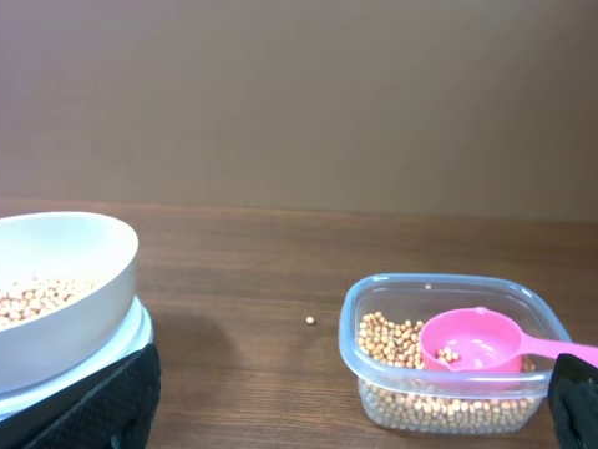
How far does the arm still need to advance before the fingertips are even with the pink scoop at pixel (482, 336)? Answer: Roughly 7.1 inches.
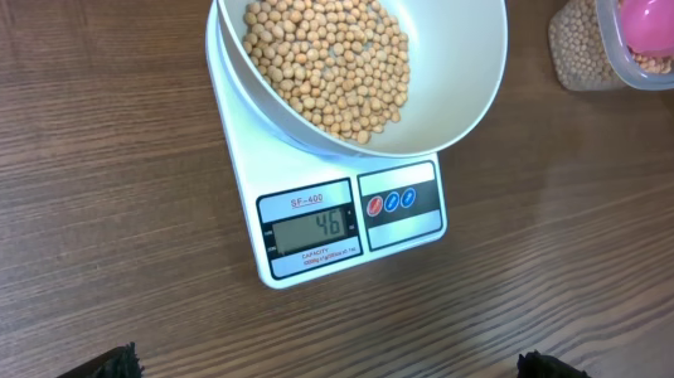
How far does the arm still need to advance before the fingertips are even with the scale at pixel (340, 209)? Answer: Roughly 7.2 inches.
